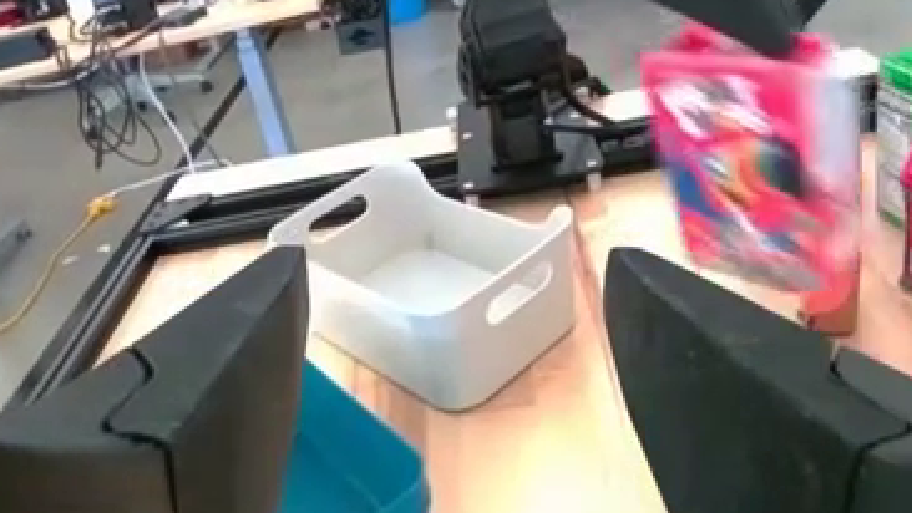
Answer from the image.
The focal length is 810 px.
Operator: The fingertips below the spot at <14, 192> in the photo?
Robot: Yes.
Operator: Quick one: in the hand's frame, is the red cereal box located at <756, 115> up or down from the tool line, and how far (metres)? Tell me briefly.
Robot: It's 0.049 metres down in the gripper's frame.
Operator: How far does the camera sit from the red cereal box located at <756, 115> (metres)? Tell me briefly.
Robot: About 0.347 metres.
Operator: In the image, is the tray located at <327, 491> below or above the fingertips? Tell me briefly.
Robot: The tray located at <327, 491> appears below the fingertips in the image.
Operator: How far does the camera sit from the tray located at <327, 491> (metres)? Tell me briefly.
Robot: About 0.459 metres.
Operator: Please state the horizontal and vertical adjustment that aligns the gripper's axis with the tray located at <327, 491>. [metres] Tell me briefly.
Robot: Correction is 0.046 metres left and 0.285 metres down.
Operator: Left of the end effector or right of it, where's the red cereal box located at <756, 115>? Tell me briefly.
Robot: From what I can see, right.
